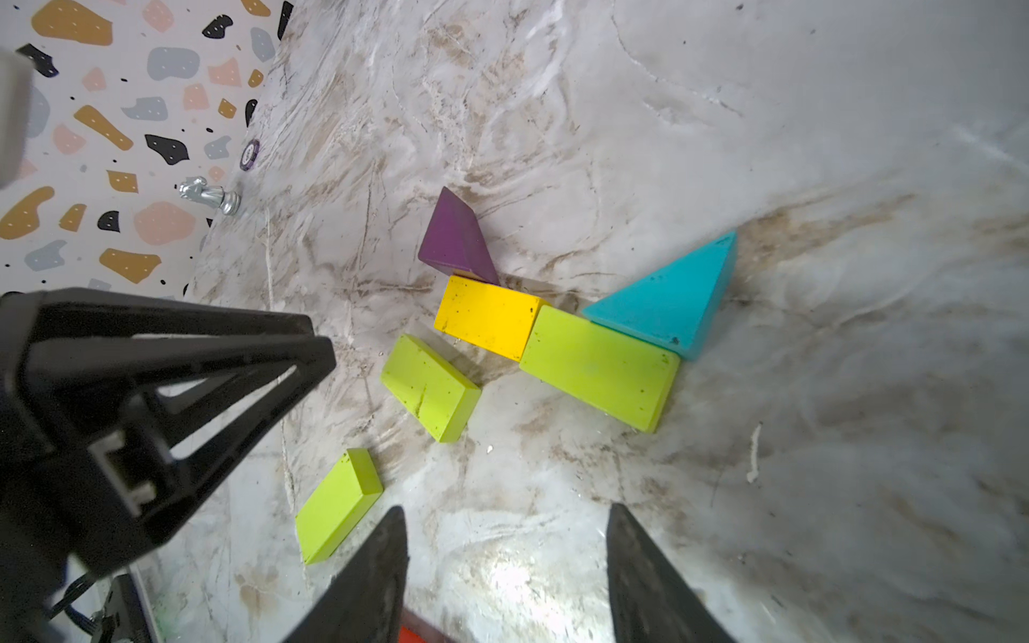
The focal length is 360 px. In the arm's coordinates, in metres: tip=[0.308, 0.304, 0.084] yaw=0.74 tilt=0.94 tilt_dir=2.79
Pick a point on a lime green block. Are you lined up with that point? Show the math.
Lime green block: pixel (616, 371)
Going straight down, the gripper lands at: (595, 501)
Gap right in the image ≈ 0.018 m
Gap up in the image ≈ 0.046 m
Image right, in the arm's axes = (cos(yaw), sin(yaw)) = (cos(0.74), sin(0.74)) = (0.738, 0.674)
Image up, in the arm's axes = (-sin(yaw), cos(yaw)) = (-0.674, 0.738)
Move = gap right × image right + gap up × image up = 0.018 × (0.738, 0.674) + 0.046 × (-0.674, 0.738) = (-0.018, 0.046) m
Target = tip + move = (0.308, 0.304) + (-0.018, 0.046) = (0.290, 0.350) m
Length of the move = √((-0.018)² + 0.046²) = 0.049 m
Lined up (within 0.02 m)? 0.049 ≥ 0.02, so no
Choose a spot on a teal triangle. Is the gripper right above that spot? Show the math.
Teal triangle: pixel (662, 311)
Going straight down, the gripper lands at: (595, 501)
Gap right in the image ≈ 0.039 m
Gap up in the image ≈ 0.061 m
Image right, in the arm's axes = (cos(yaw), sin(yaw)) = (cos(0.74), sin(0.74)) = (0.738, 0.674)
Image up, in the arm's axes = (-sin(yaw), cos(yaw)) = (-0.674, 0.738)
Move = gap right × image right + gap up × image up = 0.039 × (0.738, 0.674) + 0.061 × (-0.674, 0.738) = (-0.012, 0.071) m
Target = tip + move = (0.308, 0.304) + (-0.012, 0.071) = (0.296, 0.375) m
Length of the move = √((-0.012)² + 0.071²) = 0.072 m
Lined up (within 0.02 m)? 0.072 ≥ 0.02, so no
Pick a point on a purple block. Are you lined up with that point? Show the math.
Purple block: pixel (455, 253)
Going straight down, the gripper lands at: (595, 501)
Gap right in the image ≈ -0.052 m
Gap up in the image ≈ 0.106 m
Image right, in the arm's axes = (cos(yaw), sin(yaw)) = (cos(0.74), sin(0.74)) = (0.738, 0.674)
Image up, in the arm's axes = (-sin(yaw), cos(yaw)) = (-0.674, 0.738)
Move = gap right × image right + gap up × image up = -0.052 × (0.738, 0.674) + 0.106 × (-0.674, 0.738) = (-0.110, 0.043) m
Target = tip + move = (0.308, 0.304) + (-0.110, 0.043) = (0.198, 0.347) m
Length of the move = √((-0.110)² + 0.043²) = 0.118 m
Lined up (within 0.02 m)? 0.118 ≥ 0.02, so no
